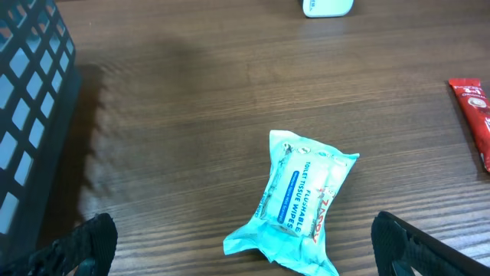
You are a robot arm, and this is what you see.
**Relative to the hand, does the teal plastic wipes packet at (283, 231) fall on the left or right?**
Right.

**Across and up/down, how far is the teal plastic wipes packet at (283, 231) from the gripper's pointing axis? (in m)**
Right 0.027m, down 0.061m.

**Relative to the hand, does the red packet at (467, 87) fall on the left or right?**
Right.

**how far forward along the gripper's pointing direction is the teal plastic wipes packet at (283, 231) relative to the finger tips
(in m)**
About 0.055m.

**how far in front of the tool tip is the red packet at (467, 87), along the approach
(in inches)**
About 9.3in.

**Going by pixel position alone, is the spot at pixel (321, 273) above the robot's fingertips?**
No.

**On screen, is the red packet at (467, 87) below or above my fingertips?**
Above.

